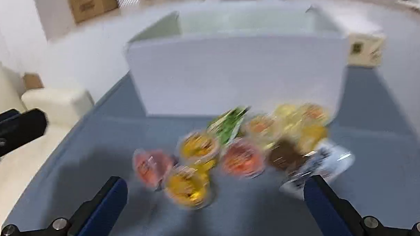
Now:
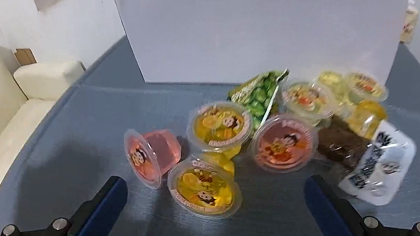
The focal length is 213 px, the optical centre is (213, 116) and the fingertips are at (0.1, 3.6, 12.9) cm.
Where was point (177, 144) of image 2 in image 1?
[170, 159]
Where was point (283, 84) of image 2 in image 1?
[247, 116]
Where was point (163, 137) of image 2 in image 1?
[160, 155]
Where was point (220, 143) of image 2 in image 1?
[198, 158]
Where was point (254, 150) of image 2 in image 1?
[222, 163]
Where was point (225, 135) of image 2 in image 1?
[201, 153]
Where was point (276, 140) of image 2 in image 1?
[237, 156]
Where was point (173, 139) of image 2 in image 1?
[167, 156]
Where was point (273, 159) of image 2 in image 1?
[235, 169]
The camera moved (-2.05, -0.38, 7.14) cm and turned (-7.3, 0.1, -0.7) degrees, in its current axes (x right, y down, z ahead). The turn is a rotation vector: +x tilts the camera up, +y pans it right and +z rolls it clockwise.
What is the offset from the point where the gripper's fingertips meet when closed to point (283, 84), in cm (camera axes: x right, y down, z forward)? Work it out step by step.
Match in image 1: (247, 116)
Lens distortion: too large to triangulate
Depth by eye ≈ 16.8 cm
Right of the camera ≈ 5.7 cm
Down from the camera ≈ -2.6 cm
Offset = (right, down, depth) - fingertips = (5.7, -2.6, 16.8) - (0.1, 3.6, 12.9) = (5.6, -6.2, 3.9) cm
Is that point where the fingertips would close? no
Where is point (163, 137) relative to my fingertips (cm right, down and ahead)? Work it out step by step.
Match in image 1: (160, 155)
Lens distortion: too large to triangulate
Depth by eye ≈ 15.1 cm
Right of the camera ≈ -3.7 cm
Down from the camera ≈ 1.5 cm
Offset = (right, down, depth) - fingertips = (-3.7, 1.5, 15.1) - (0.1, 3.6, 12.9) = (-3.8, -2.1, 2.2) cm
Is that point where the fingertips would close? no
